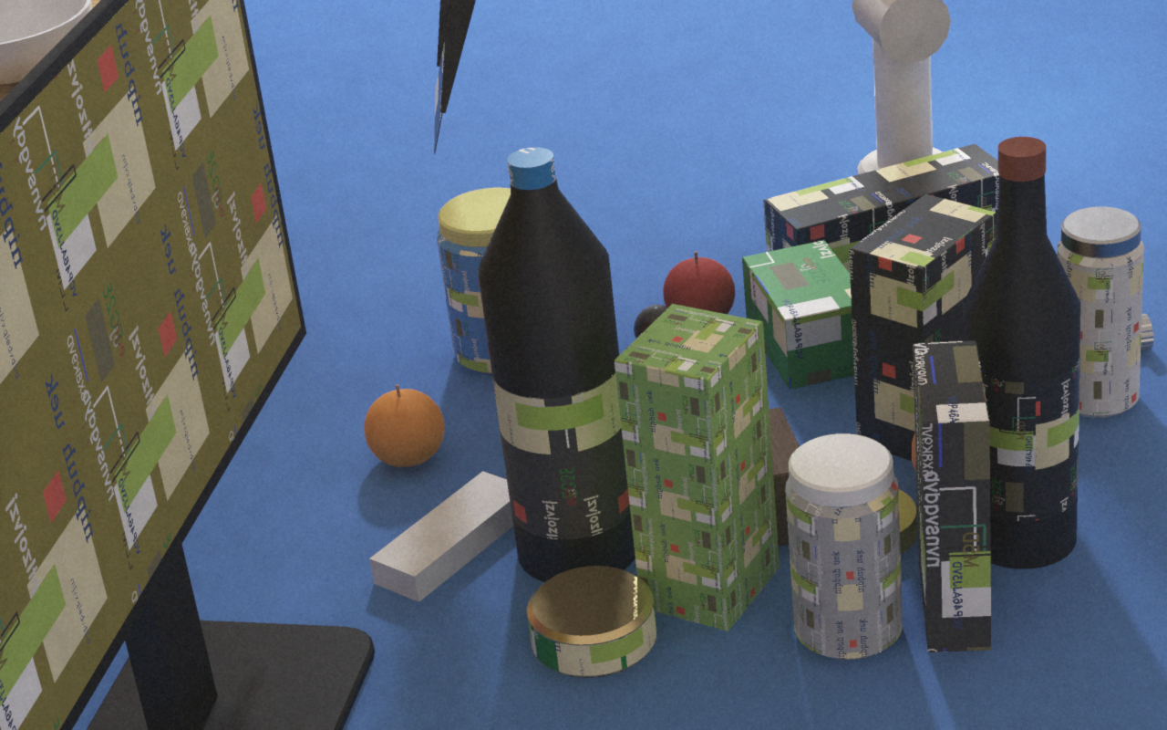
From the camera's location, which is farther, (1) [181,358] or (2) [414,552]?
(2) [414,552]

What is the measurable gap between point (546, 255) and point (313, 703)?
1.086ft

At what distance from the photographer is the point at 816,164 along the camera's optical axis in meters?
2.085

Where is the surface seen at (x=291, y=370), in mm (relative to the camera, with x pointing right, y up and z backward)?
(-244, -5, -1849)

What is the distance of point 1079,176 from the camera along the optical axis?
2.010m

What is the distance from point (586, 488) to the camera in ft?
4.953

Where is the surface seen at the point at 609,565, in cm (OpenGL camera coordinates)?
(1.8, -14.0, -154.8)

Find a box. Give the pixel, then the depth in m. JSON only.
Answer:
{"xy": [802, 311], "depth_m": 1.720}

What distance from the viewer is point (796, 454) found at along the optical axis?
4.643ft

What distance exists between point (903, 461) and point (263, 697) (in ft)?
1.661

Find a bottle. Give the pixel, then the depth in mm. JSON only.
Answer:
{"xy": [555, 377], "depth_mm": 1462}

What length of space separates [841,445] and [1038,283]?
164mm

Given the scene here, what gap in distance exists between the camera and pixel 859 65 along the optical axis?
7.461 ft

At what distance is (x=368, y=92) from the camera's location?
7.678ft

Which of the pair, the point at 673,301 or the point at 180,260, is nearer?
the point at 180,260

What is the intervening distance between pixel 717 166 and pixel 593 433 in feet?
2.185

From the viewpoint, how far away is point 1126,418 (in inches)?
65.43

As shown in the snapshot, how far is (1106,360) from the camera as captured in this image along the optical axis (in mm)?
1633

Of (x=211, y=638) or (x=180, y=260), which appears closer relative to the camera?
(x=180, y=260)
